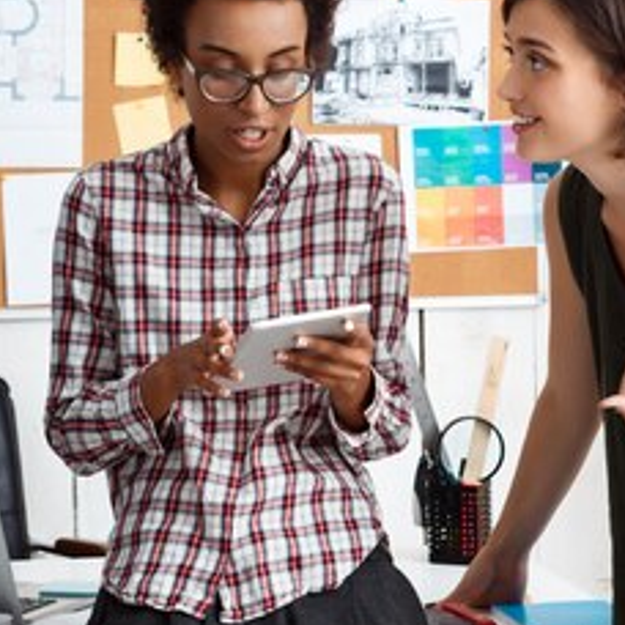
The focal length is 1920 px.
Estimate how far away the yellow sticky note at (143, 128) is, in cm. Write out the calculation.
Edge pixels: (115, 129), (172, 117)
Physical span ≈ 10.4 cm
Apparent span = √((172 - 115)² + (129 - 117)²) = 58 px
Depth = focal length · physical span / apparent span = 1920 · 10.4 / 58 = 344.3 cm
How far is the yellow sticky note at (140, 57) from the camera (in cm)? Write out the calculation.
Edge pixels: (138, 32), (138, 88)
Physical span ≈ 10.0 cm
Apparent span = 88 - 32 = 56 px
Depth = focal length · physical span / apparent span = 1920 · 10.0 / 56 = 342.9 cm
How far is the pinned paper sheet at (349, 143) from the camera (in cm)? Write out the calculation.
Edge pixels: (311, 135), (382, 135)
Physical span ≈ 13.0 cm
Apparent span = 382 - 311 = 71 px
Depth = focal length · physical span / apparent span = 1920 · 13.0 / 71 = 351.5 cm
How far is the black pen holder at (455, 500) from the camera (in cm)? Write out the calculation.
Edge pixels: (469, 416), (439, 564)
Physical span ≈ 19.6 cm
Apparent span = √((469 - 439)² + (564 - 416)²) = 151 px
Depth = focal length · physical span / apparent span = 1920 · 19.6 / 151 = 249.2 cm
